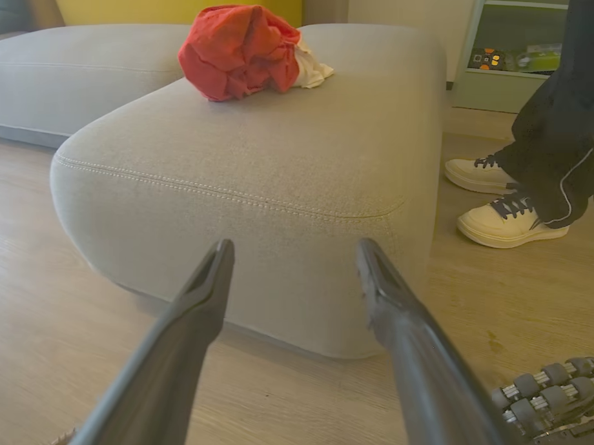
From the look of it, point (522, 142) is 74.9 centimetres from the camera.
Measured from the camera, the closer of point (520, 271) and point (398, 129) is point (398, 129).
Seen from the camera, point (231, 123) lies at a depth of 42.5 centimetres.
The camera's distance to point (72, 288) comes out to 69.9 centimetres.
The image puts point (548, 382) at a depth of 32.5 centimetres.
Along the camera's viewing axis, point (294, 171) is 35.4 centimetres out.
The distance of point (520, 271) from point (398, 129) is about 50.5 centimetres.
